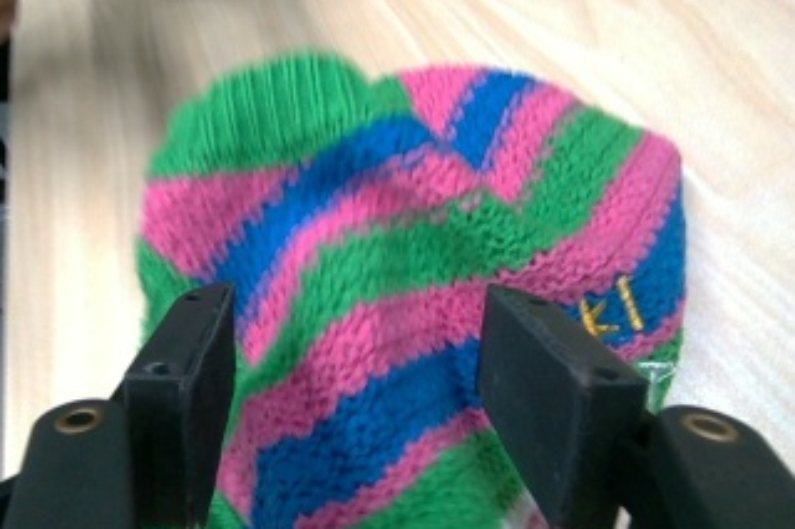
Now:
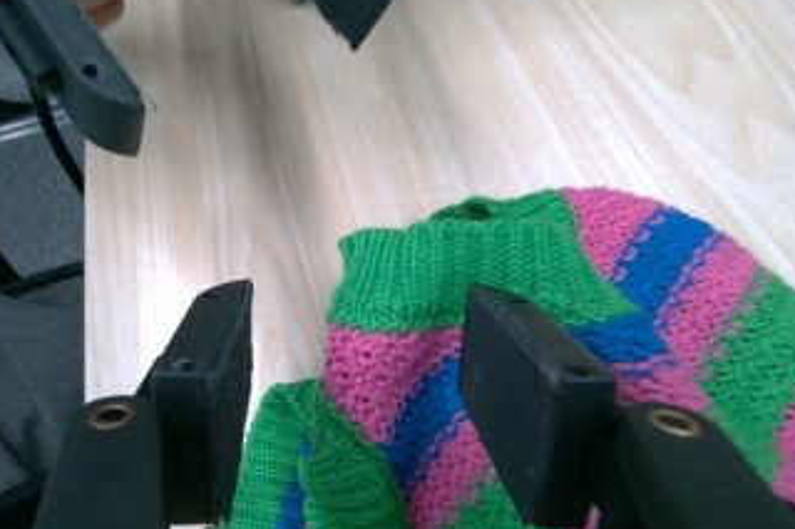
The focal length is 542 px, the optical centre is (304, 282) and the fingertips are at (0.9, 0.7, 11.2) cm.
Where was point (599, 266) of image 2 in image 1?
[433, 130]
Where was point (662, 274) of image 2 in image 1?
[485, 123]
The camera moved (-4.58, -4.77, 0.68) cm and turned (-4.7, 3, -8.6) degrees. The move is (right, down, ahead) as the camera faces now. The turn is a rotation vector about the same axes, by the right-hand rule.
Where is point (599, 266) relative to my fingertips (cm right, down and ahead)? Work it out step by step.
In image 1: (433, 130)
Lens distortion: small
With the camera's turn undone = (433, 130) rotated by (4.7, -3, 8.6) degrees = (431, 103)
Shift in x = 431 - 599 = -168 px
Pixels from centre = 431 - 304 = 127 px
Depth = (focal length * move right - pixels from centre * move ahead) / shift = (542 * (-4.58) - 127 * 0.68) / (-168) = (-2482.36 - 86.36) / (-168) = -2568.72 / (-168) = 15.3 cm
Right of the camera = (x - centre x) * depth / focal length = (599 - 304) * 15.3 / 542 = 8.3 cm
Down from the camera = (y - centre y) * depth / focal length = (266 - 282) * 15.3 / 542 = -0.5 cm
From the fingertips = (right, down, depth) - fingertips = (8.3, -0.5, 15.3) - (0.9, 0.7, 11.2) = (7.4, -1.2, 4.1) cm
If I closed now, would that point be between the fingertips? no
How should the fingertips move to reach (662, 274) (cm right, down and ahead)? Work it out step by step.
In image 1: (485, 123)
Lens distortion: small
With the camera's turn undone = (485, 123) rotated by (4.7, -3, 8.6) degrees = (483, 104)
Shift in x = 483 - 662 = -179 px
Pixels from centre = 483 - 304 = 179 px
Depth = (focal length * move right - pixels from centre * move ahead) / shift = (542 * (-4.58) - 179 * 0.68) / (-179) = (-2482.36 - 121.72) / (-179) = -2604.08 / (-179) = 14.5 cm
Right of the camera = (x - centre x) * depth / focal length = (662 - 304) * 14.5 / 542 = 9.6 cm
Down from the camera = (y - centre y) * depth / focal length = (274 - 282) * 14.5 / 542 = -0.2 cm
From the fingertips = (right, down, depth) - fingertips = (9.6, -0.2, 14.5) - (0.9, 0.7, 11.2) = (8.7, -0.9, 3.3) cm
If I closed now, would that point be between the fingertips? no
